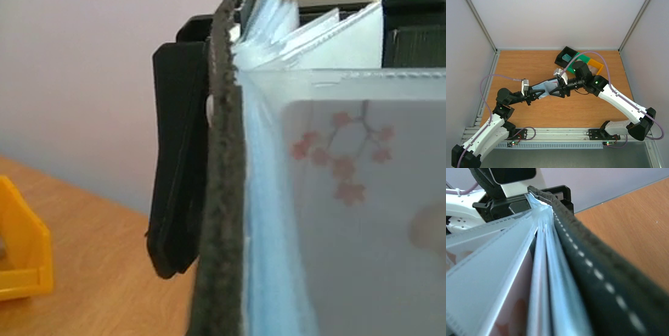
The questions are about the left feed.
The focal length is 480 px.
The z-distance from the camera to the point at (38,290) is 0.52 m.
The z-distance from the camera to the point at (185,115) is 0.15 m.
The z-distance from the camera to the point at (47,184) is 0.81 m.
The z-distance from the camera to the point at (17,205) is 0.57 m.
The z-distance from the camera to the point at (93,327) is 0.52 m.
The z-distance from the camera to the point at (78,65) is 0.81 m.
